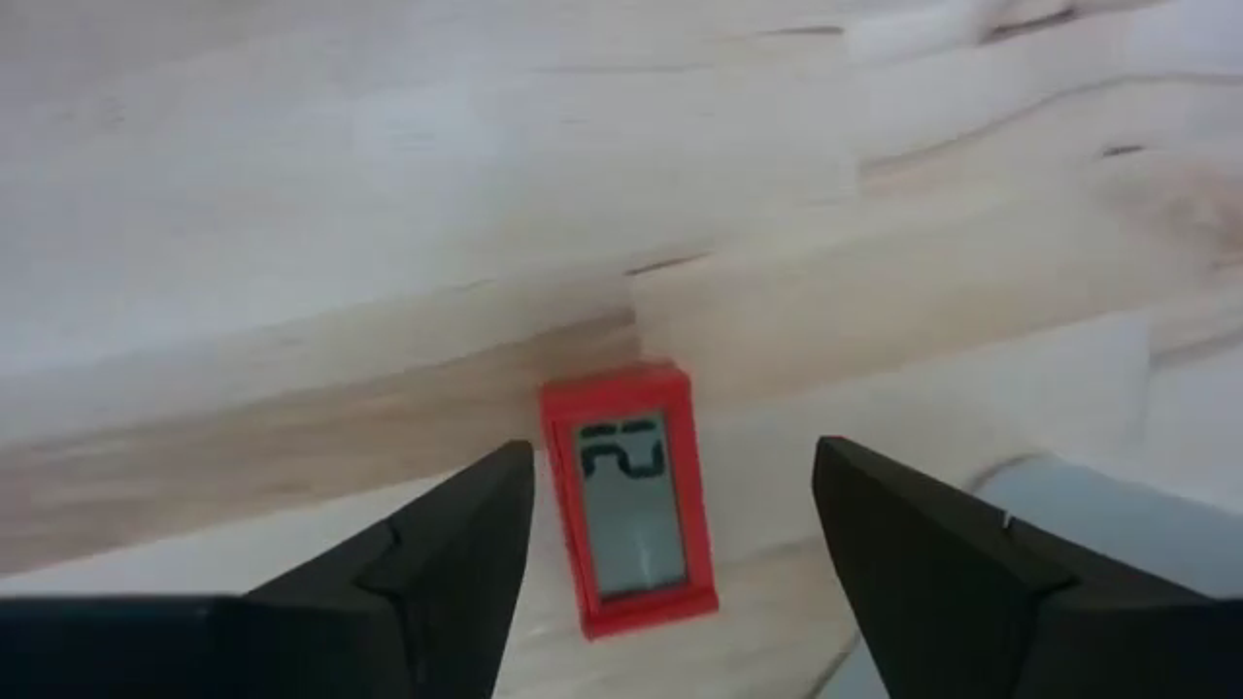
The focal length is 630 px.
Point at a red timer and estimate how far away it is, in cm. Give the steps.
Position in the image: (618, 420)
Edge pixels: (610, 373), (658, 623)
Size in the image = √((658 − 610)² + (623 − 373)²) = 255 px
True size ≈ 6.1 cm
Distance from the camera = focal length × true size / size in the image = 630 × 6.1 / 255 = 15.1 cm
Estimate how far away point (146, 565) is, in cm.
14.5
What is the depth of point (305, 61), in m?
0.129
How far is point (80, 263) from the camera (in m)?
0.130
